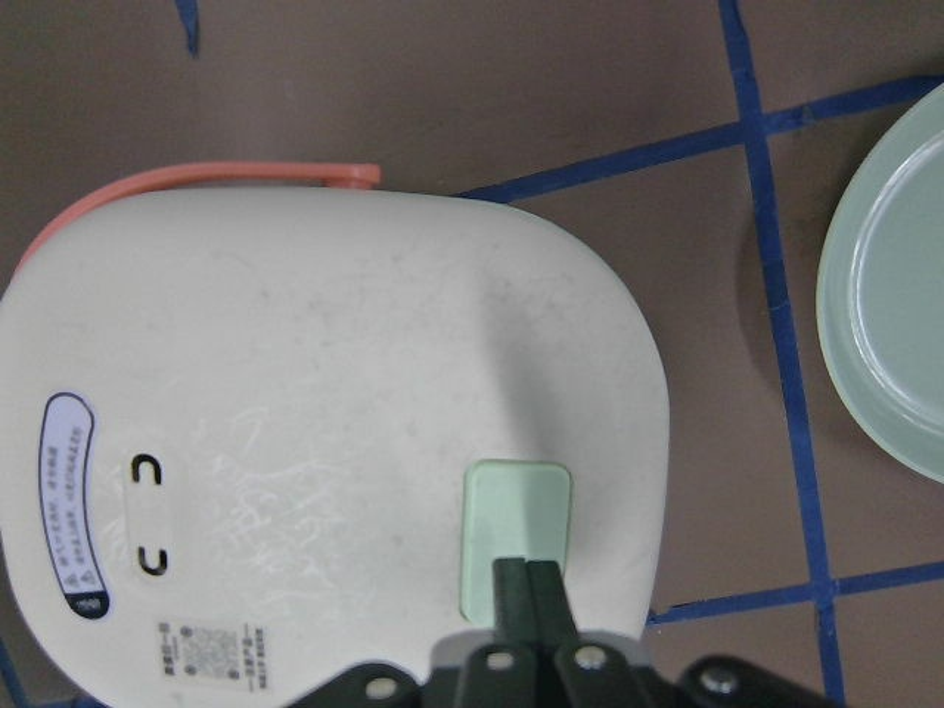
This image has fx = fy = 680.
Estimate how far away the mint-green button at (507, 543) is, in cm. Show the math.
Actual size ≈ 2.6 cm
Opposite edges: (462, 542), (567, 546)
Size in the image = √((567 - 462)² + (546 - 542)²) = 105 px
Distance from the camera = focal length × actual size / size in the image = 680 × 2.6 / 105 = 16.8 cm
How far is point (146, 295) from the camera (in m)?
0.166
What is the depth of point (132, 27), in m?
0.329
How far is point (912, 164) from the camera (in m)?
0.298
